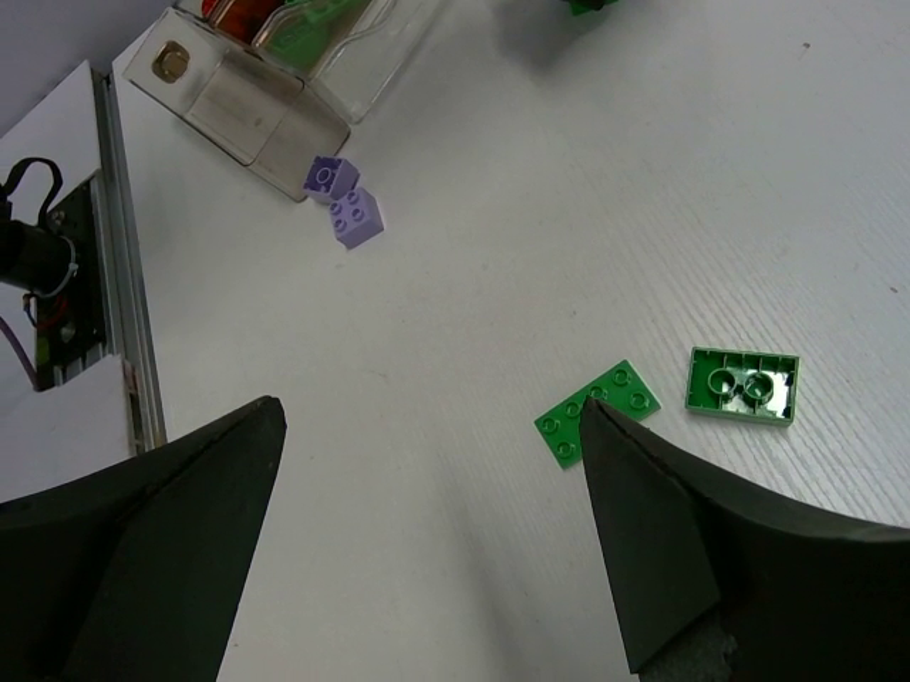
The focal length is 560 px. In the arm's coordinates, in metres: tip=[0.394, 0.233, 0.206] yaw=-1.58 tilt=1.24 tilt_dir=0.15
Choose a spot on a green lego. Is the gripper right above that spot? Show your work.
Green lego: at (737, 384)
Spot straight below the gripper: (578, 474)
Offset right in the image ≈ 0.085 m
Offset up in the image ≈ 0.038 m
Image right, in the arm's axes = (cos(yaw), sin(yaw)) = (cos(-1.58), sin(-1.58)) = (-0.009, -1.000)
Image up, in the arm's axes = (-sin(yaw), cos(yaw)) = (1.000, -0.009)
Move = offset right * image right + offset up * image up = 0.085 * (-0.009, -1.000) + 0.038 * (1.000, -0.009) = (0.037, -0.085) m
New position = tip + move = (0.394, 0.233) + (0.037, -0.085) = (0.431, 0.148) m
Length of the move = sqrt(0.037^2 + (-0.085)^2) = 0.093 m
Lined up (within 0.02 m)? 0.093 >= 0.02, so no
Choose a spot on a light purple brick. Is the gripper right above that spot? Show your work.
Light purple brick: at (356, 212)
Spot straight below the gripper: (578, 474)
Offset right in the image ≈ -0.148 m
Offset up in the image ≈ 0.190 m
Image right, in the arm's axes = (cos(yaw), sin(yaw)) = (cos(-1.58), sin(-1.58)) = (-0.009, -1.000)
Image up, in the arm's axes = (-sin(yaw), cos(yaw)) = (1.000, -0.009)
Move = offset right * image right + offset up * image up = -0.148 * (-0.009, -1.000) + 0.190 * (1.000, -0.009) = (0.191, 0.146) m
New position = tip + move = (0.394, 0.233) + (0.191, 0.146) = (0.585, 0.379) m
Length of the move = sqrt(0.191^2 + 0.146^2) = 0.240 m
Lined up (within 0.02 m)? 0.240 >= 0.02, so no
